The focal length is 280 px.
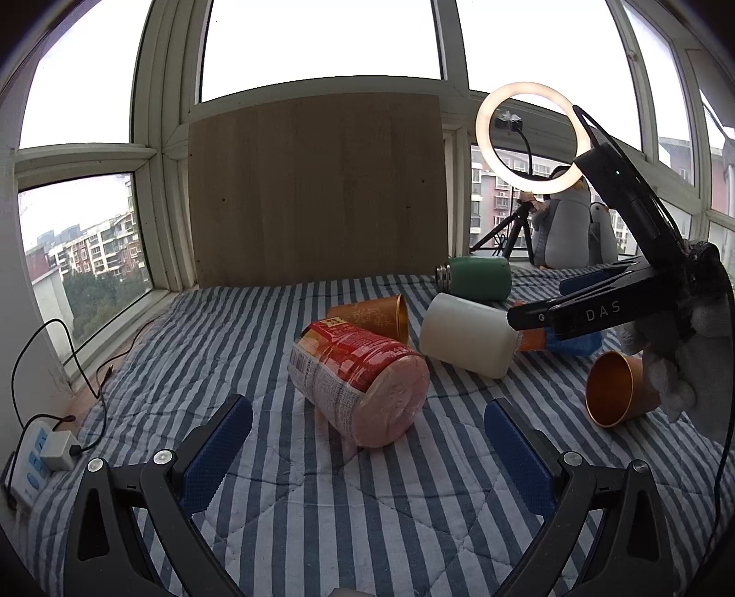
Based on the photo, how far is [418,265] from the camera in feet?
1.90

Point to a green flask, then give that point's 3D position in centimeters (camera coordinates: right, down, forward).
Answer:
(478,277), at (17.5, -5.8, 42.5)

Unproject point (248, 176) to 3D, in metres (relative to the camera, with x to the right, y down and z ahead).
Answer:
(-0.244, -0.278, 0.489)

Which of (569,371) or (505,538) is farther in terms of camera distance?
(569,371)

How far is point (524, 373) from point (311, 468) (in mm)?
242

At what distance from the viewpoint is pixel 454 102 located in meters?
0.48

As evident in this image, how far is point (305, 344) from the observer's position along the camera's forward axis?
22.9 cm

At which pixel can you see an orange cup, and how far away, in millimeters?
(375,316), 298 millimeters

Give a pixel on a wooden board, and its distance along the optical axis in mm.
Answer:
[317,193], 516 mm

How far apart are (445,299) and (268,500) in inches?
9.91

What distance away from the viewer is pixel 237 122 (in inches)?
17.50

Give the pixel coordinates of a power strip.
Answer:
(37,459)

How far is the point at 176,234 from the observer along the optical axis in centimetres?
55.5

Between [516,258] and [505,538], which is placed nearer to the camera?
[505,538]

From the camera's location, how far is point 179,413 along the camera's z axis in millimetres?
232

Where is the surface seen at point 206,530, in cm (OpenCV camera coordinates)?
(-11.4, 15.3, 13.0)

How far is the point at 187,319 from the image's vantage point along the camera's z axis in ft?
1.40

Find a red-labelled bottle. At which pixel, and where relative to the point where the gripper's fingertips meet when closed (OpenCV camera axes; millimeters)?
[361,381], offset (-5, 9, 47)

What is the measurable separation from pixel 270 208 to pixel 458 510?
1.855 feet

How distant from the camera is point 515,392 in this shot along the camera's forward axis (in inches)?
9.92

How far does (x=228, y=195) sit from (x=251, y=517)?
0.56 m

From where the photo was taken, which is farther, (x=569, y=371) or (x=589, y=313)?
(x=569, y=371)

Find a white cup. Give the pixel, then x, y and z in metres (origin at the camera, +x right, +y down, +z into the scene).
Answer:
[466, 334], at (0.096, 0.021, 0.266)
